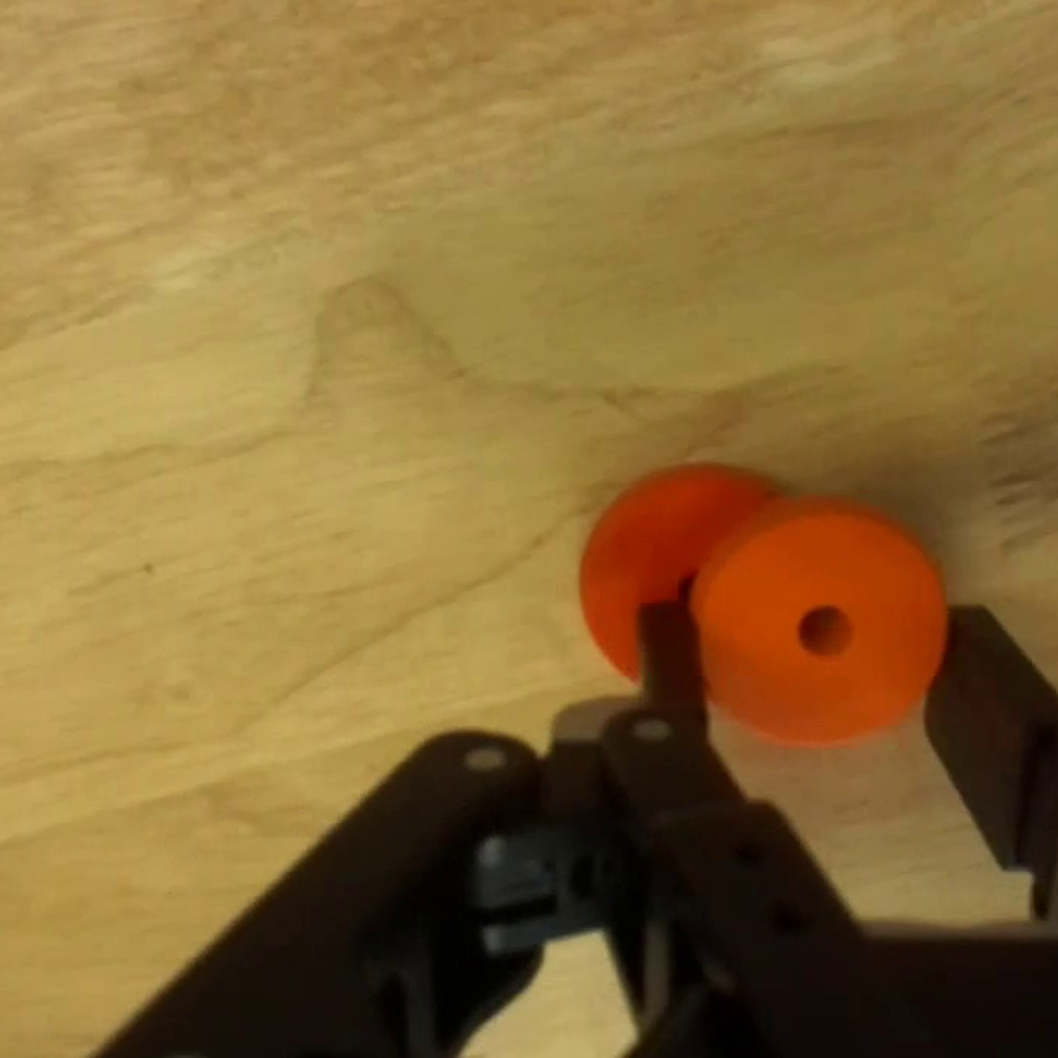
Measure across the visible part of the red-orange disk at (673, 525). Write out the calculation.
Actual size ≈ 3.2 cm
Opposite edges: (591, 631), (721, 465)
Apparent size = √((721 - 591)² + (631 - 465)²) = 211 px
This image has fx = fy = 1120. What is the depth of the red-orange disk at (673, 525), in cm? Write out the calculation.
Distance = focal length · actual size / apparent size = 1120 · 3.2 / 211 = 17.0 cm
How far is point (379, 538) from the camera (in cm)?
17.7
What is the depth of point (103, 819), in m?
0.193
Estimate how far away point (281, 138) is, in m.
0.161
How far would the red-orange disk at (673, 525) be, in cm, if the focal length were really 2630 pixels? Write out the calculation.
Distance = focal length · actual size / apparent size = 2630 · 3.2 / 211 = 39.9 cm
